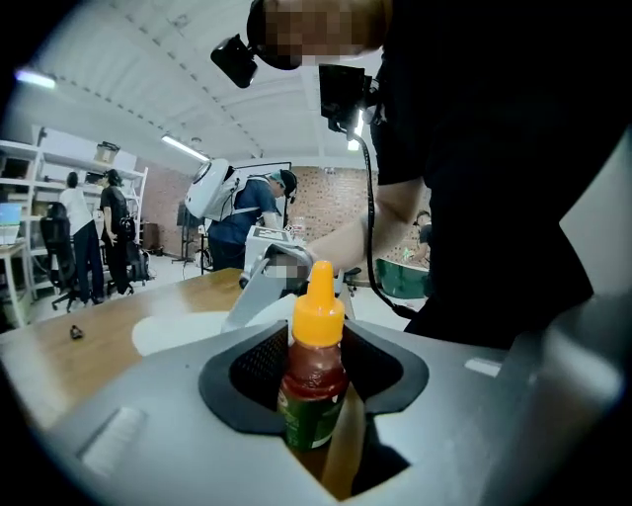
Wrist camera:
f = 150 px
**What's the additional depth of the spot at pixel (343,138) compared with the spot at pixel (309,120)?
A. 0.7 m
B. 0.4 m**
B.

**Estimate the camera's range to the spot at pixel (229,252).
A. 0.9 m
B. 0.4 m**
A.

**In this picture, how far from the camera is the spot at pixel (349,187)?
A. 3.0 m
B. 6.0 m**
A.

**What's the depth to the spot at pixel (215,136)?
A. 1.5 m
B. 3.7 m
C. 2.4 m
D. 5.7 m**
C.

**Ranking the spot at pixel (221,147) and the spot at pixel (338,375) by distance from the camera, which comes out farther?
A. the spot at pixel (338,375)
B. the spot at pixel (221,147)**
B.

